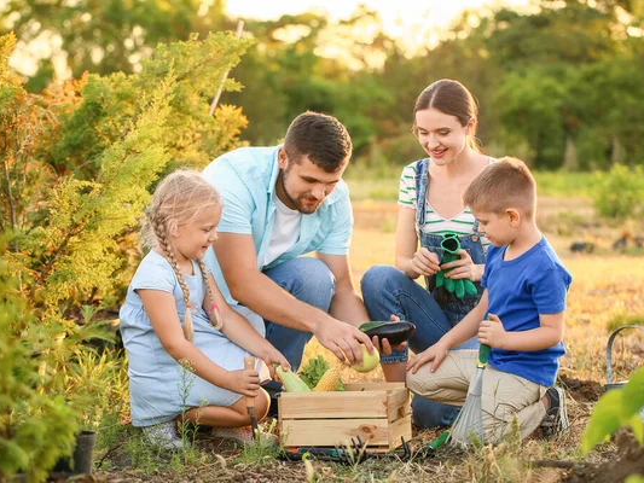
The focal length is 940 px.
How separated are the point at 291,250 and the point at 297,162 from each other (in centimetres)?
67

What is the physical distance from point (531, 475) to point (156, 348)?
1.68 m

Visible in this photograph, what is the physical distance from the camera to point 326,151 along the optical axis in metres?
4.18

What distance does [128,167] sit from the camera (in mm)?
4545

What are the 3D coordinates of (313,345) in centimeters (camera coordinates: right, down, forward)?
(-6, 70, 627)

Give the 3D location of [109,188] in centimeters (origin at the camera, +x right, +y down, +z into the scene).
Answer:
(-103, -25, 455)

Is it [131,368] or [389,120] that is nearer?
[131,368]

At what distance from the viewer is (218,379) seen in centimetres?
392

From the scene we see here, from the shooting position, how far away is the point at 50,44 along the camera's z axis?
35.8 metres

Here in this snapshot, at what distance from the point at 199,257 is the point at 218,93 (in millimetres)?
2403

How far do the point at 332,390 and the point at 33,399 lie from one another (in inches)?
77.1

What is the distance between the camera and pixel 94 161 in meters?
5.18

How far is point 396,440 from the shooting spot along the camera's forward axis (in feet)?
13.4

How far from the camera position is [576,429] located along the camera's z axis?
428 cm

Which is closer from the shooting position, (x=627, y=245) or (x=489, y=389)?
(x=489, y=389)

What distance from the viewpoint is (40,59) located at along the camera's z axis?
3517 cm

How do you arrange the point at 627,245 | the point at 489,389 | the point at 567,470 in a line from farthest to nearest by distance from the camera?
the point at 627,245 → the point at 489,389 → the point at 567,470

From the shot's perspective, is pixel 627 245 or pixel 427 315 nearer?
pixel 427 315

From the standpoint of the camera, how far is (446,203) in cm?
489

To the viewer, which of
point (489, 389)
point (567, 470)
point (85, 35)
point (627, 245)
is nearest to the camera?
point (567, 470)

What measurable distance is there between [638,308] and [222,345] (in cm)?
411

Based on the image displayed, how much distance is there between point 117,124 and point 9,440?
309 cm

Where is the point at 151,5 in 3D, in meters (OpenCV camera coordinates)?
(-6.62, -9.18, 36.55)
